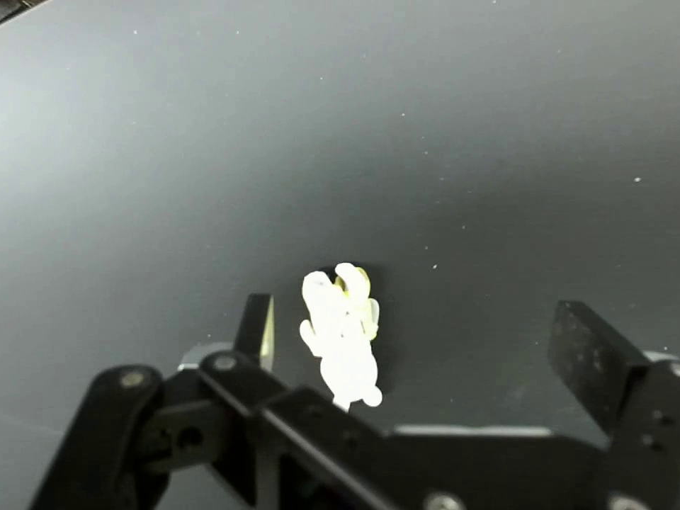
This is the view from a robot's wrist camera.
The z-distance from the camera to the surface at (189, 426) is 11.2 cm.
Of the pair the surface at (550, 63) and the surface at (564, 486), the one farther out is the surface at (550, 63).
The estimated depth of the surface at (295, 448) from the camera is 8.6 cm.
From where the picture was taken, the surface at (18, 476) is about 36.0 cm away.
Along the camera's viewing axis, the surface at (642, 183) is 30.3 cm out.
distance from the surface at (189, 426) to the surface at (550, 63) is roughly 26.1 cm
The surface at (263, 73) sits 27.6 cm from the camera.
